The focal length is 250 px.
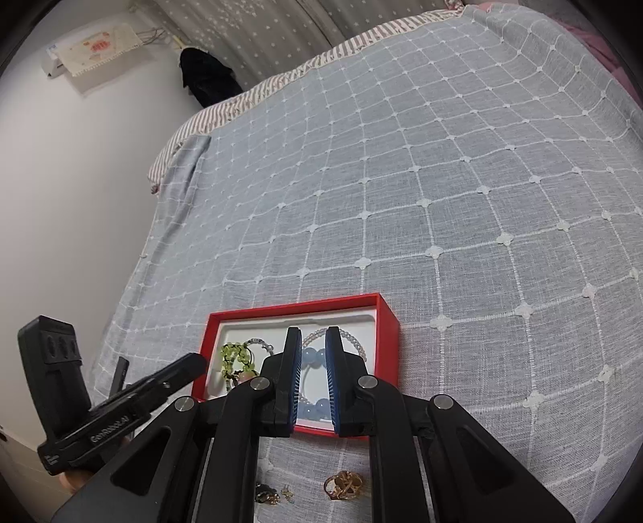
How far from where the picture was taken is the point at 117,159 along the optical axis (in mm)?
1274

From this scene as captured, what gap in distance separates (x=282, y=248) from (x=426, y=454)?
304 millimetres

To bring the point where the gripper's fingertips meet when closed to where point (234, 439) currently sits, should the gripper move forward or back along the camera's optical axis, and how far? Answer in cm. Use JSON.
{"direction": "back", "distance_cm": 7.8}

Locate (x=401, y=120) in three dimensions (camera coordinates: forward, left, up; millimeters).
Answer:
(379, -162, 282)

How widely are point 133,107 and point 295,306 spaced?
2380 mm

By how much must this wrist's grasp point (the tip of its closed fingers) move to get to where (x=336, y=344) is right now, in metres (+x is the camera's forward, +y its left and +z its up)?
(-0.026, -0.008, 0.005)

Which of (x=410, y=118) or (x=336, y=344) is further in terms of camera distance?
(x=410, y=118)

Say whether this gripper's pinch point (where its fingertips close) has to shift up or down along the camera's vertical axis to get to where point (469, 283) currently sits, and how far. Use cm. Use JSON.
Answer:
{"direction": "up", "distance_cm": 2.7}

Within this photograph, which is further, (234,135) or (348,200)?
(234,135)

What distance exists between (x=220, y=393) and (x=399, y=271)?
0.205m

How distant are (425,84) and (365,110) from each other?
0.501 feet

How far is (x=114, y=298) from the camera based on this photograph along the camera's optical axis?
1252 mm

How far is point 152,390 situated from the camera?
0.129m

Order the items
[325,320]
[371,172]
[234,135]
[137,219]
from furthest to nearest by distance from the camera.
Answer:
[137,219] > [234,135] > [371,172] > [325,320]

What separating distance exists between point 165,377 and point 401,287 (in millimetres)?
207

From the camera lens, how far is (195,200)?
0.728 m

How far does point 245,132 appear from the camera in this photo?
723 millimetres

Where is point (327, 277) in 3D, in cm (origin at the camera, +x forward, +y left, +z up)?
(26.2, -1.3, -0.7)

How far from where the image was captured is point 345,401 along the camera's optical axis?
70 mm

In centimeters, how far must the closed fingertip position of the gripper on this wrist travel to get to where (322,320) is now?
5.7

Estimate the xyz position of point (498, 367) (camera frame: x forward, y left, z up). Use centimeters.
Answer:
(12.9, -13.0, -6.8)

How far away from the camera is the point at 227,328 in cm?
24.2

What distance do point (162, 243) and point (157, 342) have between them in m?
0.385

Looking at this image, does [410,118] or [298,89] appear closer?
[410,118]

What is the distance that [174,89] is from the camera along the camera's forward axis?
5.406ft

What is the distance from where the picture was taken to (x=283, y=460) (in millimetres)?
170

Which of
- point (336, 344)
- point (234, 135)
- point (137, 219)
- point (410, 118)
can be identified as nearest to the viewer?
point (336, 344)
